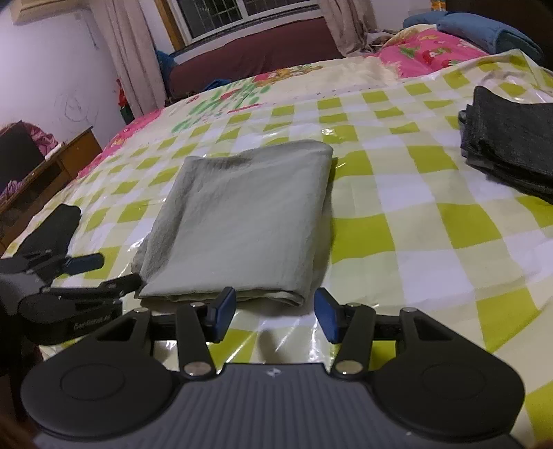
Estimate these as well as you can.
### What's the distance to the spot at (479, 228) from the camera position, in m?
about 0.177m

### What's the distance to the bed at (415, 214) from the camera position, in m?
about 0.209m

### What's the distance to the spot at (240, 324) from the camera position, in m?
about 0.182m

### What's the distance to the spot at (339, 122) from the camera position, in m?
about 0.426m

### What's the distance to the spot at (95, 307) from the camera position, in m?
about 0.148m

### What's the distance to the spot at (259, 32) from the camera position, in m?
about 1.682m

